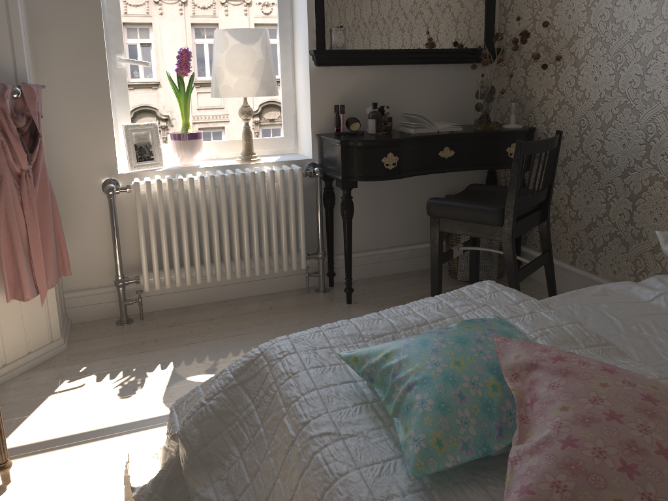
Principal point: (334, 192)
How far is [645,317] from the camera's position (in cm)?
149

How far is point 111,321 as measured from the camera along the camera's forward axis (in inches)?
107

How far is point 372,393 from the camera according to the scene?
3.68ft

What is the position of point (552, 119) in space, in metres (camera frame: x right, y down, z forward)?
(1.10, -0.37, 2.90)

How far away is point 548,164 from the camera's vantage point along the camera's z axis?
2.43 metres

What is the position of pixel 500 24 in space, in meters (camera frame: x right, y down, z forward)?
(0.93, -0.94, 3.22)

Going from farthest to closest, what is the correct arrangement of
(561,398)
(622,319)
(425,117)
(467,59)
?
1. (467,59)
2. (425,117)
3. (622,319)
4. (561,398)

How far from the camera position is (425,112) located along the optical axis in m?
3.18

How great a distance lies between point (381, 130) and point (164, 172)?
3.54 feet

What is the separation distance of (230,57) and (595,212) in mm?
1865

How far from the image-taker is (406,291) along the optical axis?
300cm

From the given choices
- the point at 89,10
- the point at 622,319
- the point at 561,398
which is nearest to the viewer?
the point at 561,398

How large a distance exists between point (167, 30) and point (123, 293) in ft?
4.27

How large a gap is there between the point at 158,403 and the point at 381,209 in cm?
160

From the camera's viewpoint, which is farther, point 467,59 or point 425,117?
point 467,59

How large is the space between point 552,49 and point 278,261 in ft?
5.65

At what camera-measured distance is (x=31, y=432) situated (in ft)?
6.16

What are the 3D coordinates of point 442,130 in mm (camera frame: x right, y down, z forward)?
(551, -313, 2918)

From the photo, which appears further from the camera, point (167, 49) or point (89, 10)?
point (167, 49)

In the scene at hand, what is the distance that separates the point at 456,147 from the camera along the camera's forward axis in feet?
9.35

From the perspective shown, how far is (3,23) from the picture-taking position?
2126mm

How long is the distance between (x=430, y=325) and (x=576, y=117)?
1.79m
